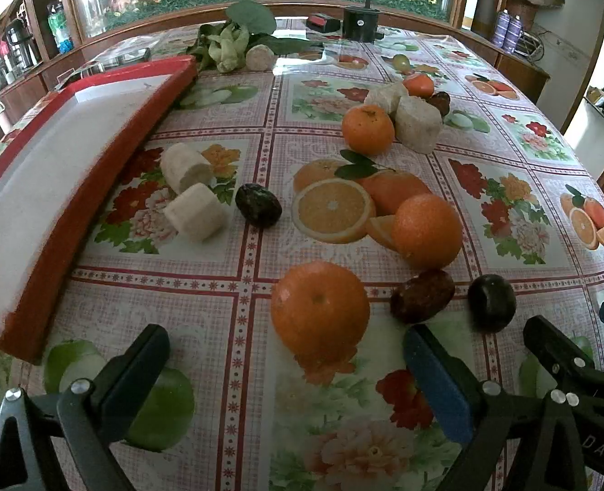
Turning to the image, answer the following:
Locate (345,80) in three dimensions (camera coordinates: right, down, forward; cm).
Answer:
(4.8, -17.3, 25.7)

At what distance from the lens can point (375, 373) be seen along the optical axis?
10.6cm

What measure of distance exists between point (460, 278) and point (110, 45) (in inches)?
59.41

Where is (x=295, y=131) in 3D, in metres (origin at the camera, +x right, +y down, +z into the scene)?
(-0.004, -0.083, 0.193)

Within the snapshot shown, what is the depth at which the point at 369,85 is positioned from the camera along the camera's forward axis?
256 millimetres

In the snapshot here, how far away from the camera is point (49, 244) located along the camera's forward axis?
0.313 ft

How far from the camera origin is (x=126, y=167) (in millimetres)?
169

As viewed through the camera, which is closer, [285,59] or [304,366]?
[304,366]

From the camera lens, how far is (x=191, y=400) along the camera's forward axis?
94mm

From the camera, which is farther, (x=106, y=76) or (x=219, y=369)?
(x=106, y=76)

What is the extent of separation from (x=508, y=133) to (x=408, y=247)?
9.50 inches

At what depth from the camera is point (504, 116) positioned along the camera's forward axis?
0.244 m

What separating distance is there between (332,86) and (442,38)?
1.409ft

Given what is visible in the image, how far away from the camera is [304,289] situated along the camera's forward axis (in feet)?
0.304

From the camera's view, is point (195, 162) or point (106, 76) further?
point (106, 76)

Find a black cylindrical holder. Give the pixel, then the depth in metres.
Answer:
(361, 23), 0.340 metres

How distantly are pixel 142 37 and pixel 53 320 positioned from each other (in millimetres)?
633

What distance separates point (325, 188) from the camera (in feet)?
0.533
